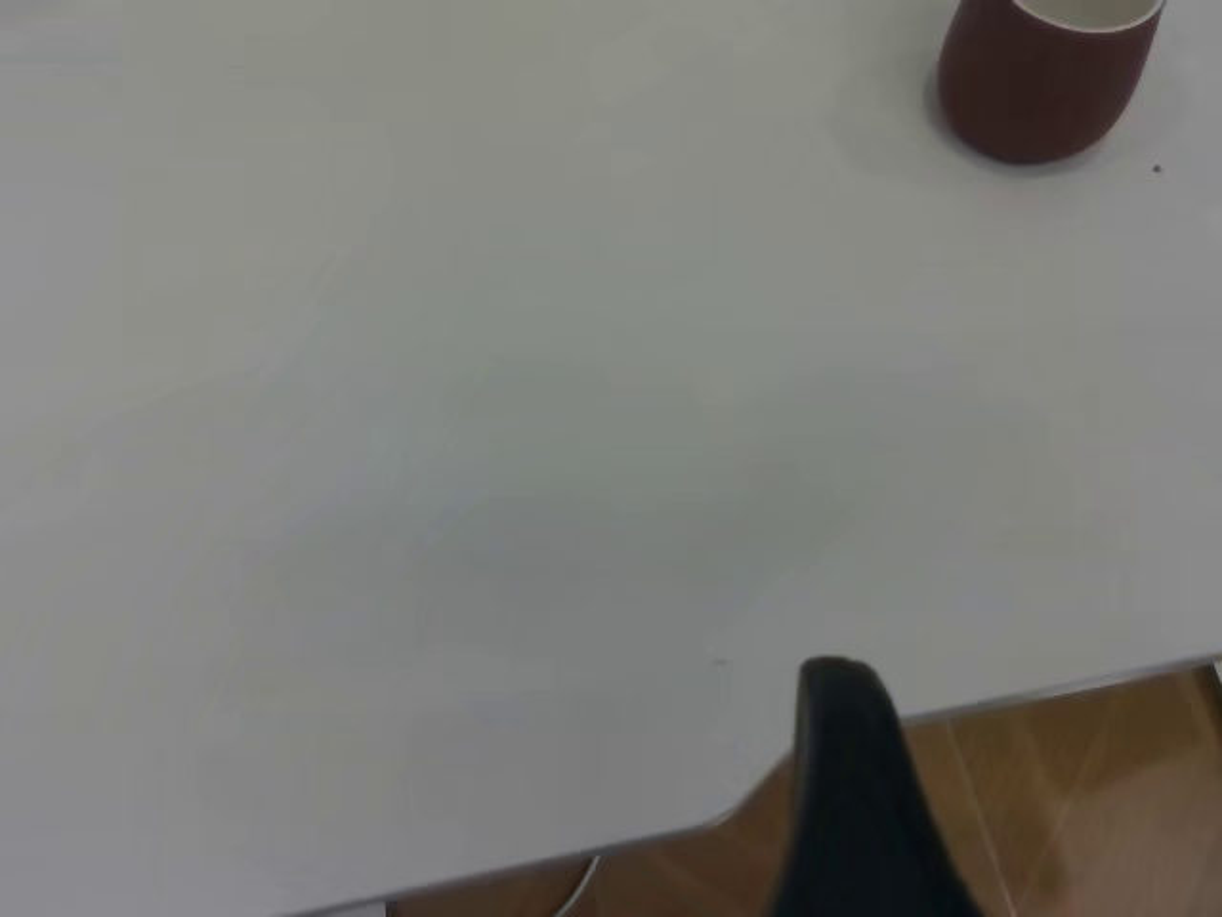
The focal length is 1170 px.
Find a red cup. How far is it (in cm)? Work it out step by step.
Position in the image: (1049, 75)
Edge pixels: (938, 83), (1137, 83)
Size in the image = 1137 - 938 = 199 px
True size ~ 9.4 cm
Depth = focal length * true size / size in the image = 1170 * 9.4 / 199 = 55.3 cm
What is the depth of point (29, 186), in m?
0.59
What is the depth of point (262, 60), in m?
0.63
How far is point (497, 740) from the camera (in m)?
0.47
